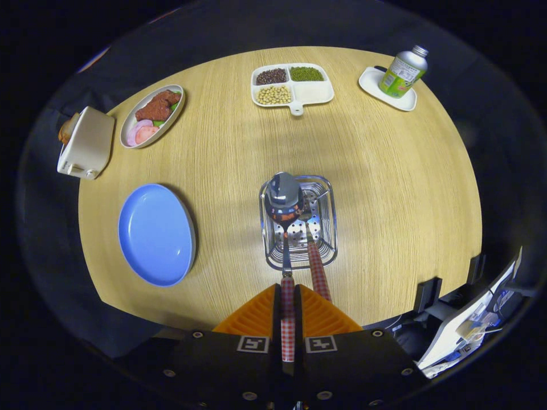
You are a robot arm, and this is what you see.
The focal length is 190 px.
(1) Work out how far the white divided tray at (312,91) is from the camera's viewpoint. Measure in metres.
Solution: 0.282
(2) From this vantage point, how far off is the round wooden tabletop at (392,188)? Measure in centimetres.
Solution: 26.1
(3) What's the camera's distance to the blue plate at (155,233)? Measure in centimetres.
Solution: 30.4
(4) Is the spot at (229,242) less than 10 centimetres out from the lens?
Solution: No.
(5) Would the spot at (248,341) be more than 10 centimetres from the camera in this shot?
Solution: No.
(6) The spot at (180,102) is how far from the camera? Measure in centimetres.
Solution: 30.3
